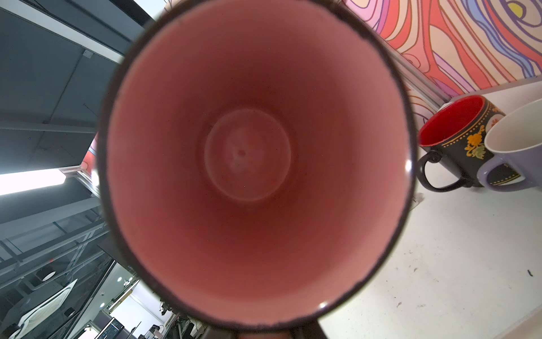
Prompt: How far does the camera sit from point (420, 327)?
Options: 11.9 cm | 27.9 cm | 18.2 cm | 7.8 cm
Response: 27.9 cm

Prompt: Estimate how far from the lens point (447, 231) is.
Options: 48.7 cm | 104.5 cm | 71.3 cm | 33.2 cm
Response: 33.2 cm

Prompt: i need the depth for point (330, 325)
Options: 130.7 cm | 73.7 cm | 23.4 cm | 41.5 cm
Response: 41.5 cm

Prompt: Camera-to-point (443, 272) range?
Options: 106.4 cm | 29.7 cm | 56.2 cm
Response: 29.7 cm

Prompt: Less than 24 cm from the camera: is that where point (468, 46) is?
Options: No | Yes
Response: No

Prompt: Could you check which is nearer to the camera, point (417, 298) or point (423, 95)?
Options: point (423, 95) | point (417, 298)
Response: point (417, 298)

